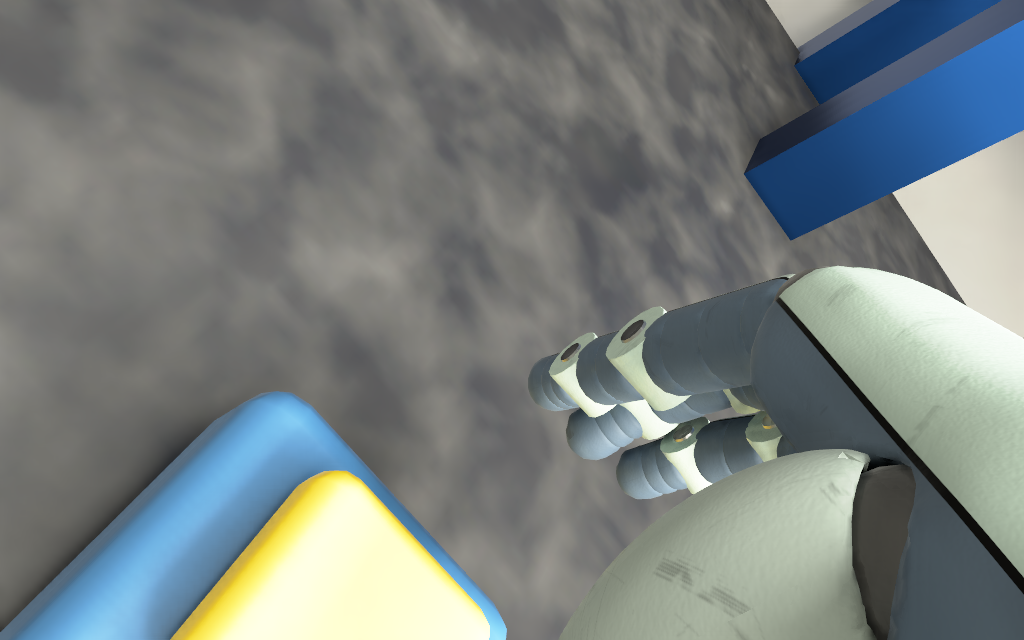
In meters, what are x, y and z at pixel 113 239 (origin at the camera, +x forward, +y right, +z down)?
(0.265, -0.120, -0.024)

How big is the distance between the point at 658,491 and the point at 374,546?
63mm

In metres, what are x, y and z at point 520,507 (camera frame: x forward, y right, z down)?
(0.342, 0.003, 0.073)

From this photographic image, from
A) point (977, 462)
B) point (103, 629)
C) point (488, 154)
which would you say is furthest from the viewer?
point (488, 154)

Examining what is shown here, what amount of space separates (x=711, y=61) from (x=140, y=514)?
1.827 feet

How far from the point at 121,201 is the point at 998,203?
902mm

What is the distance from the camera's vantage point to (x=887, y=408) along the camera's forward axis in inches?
3.30

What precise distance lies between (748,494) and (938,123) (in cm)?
53.5

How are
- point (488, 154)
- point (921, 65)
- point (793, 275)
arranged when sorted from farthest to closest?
point (921, 65) → point (488, 154) → point (793, 275)

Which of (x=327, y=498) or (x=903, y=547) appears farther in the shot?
(x=327, y=498)

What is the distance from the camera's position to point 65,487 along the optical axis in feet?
0.755

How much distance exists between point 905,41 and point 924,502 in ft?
2.475

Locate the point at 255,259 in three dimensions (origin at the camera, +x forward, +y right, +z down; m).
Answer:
(0.298, -0.087, -0.021)

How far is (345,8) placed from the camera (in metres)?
0.379

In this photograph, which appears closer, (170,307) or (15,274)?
(15,274)

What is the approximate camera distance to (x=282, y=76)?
33.9cm

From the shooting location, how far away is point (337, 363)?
12.06 inches

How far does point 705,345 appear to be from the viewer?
5.25 inches

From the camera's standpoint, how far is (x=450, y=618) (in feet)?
0.658

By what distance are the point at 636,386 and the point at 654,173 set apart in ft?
1.257

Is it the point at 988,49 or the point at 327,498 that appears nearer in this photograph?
the point at 327,498

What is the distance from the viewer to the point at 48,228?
0.828 feet

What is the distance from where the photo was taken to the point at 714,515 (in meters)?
0.081
